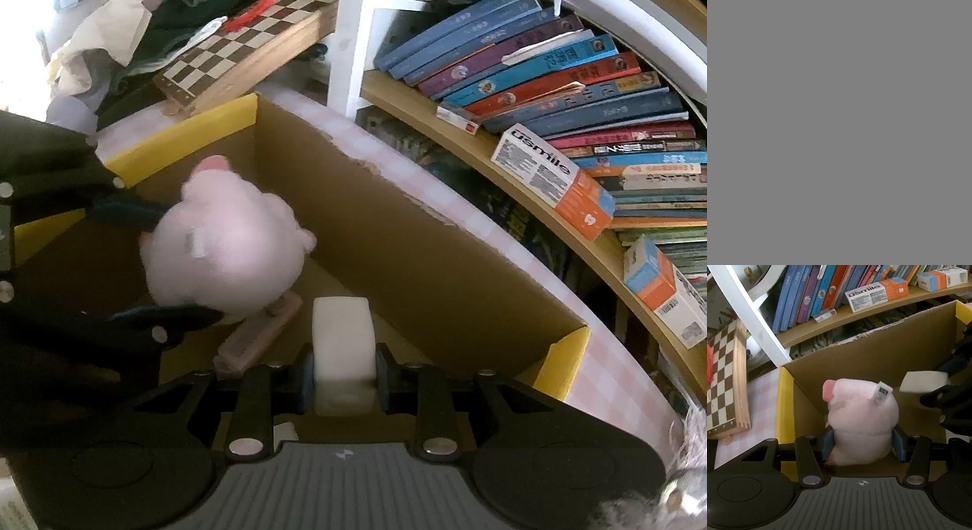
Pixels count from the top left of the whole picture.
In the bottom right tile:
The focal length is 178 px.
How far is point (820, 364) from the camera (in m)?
0.201
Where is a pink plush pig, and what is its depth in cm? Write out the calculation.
Location: (863, 414)
Opposite edges: (826, 421), (896, 425)
Apparent size = √((896 − 826)² + (425 − 421)²) = 70 px
Physical size ≈ 5.5 cm
Depth = focal length × physical size ÷ apparent size = 178 × 5.5 ÷ 70 = 14.0 cm
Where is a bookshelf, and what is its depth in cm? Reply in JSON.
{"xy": [887, 307], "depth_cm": 37.9}
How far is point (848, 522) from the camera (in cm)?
4.0
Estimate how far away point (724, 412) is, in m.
0.272
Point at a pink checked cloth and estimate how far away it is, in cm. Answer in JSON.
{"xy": [761, 392], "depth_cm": 36.2}
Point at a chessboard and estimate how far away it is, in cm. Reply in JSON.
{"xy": [725, 378], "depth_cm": 29.2}
